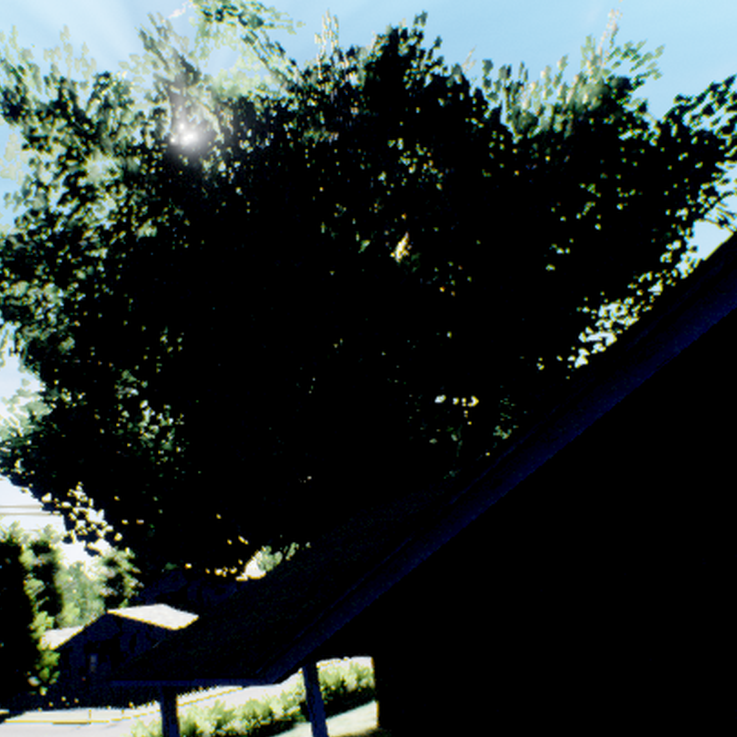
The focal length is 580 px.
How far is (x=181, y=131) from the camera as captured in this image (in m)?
19.5

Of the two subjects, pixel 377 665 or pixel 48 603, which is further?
pixel 48 603

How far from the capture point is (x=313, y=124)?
18298mm

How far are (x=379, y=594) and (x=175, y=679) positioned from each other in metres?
3.76

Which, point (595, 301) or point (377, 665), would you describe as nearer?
point (377, 665)

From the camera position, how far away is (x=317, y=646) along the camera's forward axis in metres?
4.36

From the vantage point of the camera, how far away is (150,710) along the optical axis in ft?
97.8

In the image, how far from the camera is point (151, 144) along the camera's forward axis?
18850mm

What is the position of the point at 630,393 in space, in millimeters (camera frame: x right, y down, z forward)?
(1203, 141, 2921)

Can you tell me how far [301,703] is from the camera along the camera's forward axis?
73.0ft

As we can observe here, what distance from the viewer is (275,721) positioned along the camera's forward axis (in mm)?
20238

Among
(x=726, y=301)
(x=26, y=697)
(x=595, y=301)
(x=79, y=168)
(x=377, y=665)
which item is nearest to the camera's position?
(x=726, y=301)

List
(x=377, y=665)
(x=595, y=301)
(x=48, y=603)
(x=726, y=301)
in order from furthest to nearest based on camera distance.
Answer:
1. (x=48, y=603)
2. (x=595, y=301)
3. (x=377, y=665)
4. (x=726, y=301)

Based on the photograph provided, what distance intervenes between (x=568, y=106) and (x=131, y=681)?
58.4ft

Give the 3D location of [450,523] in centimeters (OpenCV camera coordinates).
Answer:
(48, 96, 357)

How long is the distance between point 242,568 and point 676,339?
16.7 m

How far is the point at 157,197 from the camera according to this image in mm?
18990

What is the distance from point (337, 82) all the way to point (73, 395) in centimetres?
1314

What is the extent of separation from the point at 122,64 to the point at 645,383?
2004 centimetres

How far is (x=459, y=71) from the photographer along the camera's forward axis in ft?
63.1

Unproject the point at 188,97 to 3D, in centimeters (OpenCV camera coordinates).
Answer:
(-585, -851, 1888)

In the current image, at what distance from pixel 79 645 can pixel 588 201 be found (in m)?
49.1
